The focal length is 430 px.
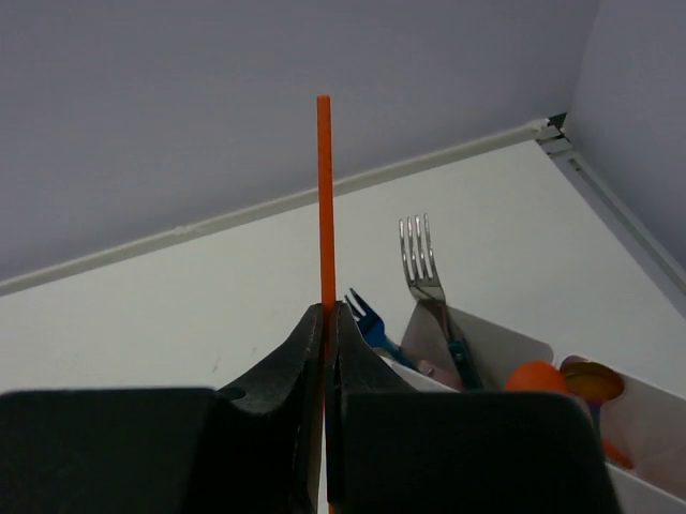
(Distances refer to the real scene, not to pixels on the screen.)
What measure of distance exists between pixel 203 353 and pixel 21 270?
34.6cm

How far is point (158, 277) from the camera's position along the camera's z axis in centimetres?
52.5

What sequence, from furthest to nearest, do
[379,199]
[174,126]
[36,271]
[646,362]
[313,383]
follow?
1. [36,271]
2. [379,199]
3. [174,126]
4. [646,362]
5. [313,383]

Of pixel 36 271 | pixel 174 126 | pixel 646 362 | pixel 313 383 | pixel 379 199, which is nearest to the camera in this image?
pixel 313 383

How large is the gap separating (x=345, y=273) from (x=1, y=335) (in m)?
0.43

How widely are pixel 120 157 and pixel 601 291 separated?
0.54 metres

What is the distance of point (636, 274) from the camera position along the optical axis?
1.385 feet

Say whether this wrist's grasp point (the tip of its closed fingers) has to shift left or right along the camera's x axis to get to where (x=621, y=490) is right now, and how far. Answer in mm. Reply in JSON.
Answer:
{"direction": "right", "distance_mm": 158}

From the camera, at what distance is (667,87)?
415 mm

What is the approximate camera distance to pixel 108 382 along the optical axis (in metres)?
0.45

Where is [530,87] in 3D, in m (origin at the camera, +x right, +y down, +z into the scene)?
(0.236, -0.221, 0.537)

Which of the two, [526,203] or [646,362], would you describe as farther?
[526,203]

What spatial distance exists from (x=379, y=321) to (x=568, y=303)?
0.797 ft

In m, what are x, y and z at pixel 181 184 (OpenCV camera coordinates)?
(-0.209, -0.096, 0.538)

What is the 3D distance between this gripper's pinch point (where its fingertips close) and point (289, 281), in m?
0.34

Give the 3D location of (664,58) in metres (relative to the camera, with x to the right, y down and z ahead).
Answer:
(0.311, -0.197, 0.409)

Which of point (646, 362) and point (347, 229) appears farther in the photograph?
point (347, 229)

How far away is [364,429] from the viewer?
0.105 ft

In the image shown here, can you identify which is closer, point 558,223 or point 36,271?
point 558,223

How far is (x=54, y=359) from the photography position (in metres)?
0.48

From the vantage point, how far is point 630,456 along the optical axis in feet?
0.89

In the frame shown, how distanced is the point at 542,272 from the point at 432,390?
0.766 feet

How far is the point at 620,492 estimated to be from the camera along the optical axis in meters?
0.23

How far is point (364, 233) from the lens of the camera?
51.2 centimetres

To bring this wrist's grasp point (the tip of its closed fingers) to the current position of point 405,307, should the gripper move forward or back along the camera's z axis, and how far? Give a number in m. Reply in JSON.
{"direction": "forward", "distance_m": 0.293}

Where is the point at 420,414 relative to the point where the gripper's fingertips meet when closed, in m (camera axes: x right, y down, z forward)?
(0.011, -0.007, -0.116)

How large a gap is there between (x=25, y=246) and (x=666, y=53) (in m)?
0.78
